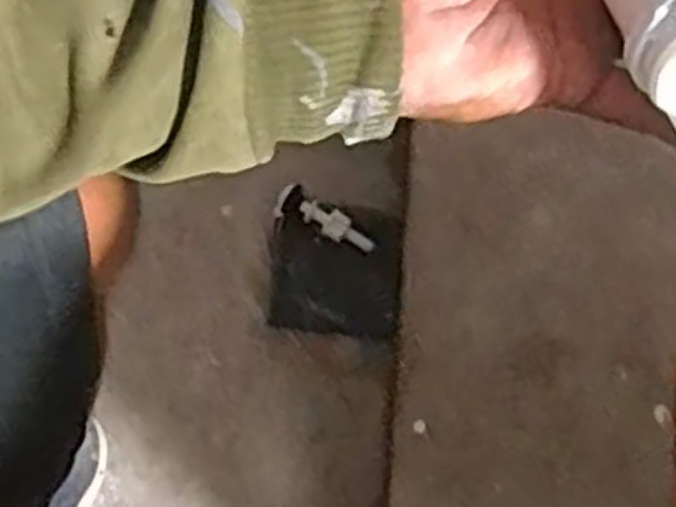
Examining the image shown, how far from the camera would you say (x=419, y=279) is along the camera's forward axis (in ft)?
2.251

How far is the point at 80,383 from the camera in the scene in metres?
0.428

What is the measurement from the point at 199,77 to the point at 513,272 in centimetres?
41.4

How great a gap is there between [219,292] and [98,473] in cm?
16.2

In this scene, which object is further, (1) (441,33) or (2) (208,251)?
(2) (208,251)

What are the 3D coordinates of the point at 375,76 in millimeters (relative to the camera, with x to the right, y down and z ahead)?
(12, -58, 318)

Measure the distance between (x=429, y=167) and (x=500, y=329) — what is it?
133 millimetres

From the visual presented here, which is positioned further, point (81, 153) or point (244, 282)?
point (244, 282)

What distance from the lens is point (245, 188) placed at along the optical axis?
0.797 meters

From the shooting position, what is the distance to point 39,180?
0.316 meters

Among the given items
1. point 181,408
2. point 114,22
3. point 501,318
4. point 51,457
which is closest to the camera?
point 114,22

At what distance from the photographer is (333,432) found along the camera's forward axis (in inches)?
28.70

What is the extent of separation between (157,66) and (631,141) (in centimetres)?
45.9

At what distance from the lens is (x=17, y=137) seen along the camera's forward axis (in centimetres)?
30.5

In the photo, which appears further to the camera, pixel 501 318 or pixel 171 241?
pixel 171 241

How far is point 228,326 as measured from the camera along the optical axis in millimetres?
760

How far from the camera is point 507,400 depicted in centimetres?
63.8

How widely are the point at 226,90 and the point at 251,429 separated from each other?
0.466 m

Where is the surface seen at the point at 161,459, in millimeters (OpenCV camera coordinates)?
(-132, 153, 732)

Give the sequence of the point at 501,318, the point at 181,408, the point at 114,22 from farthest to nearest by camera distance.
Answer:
the point at 181,408 → the point at 501,318 → the point at 114,22

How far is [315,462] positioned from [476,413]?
146 millimetres

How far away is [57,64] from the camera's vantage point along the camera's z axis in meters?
0.305

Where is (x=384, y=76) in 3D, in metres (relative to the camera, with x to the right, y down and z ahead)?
(0.015, -0.058, 0.318)
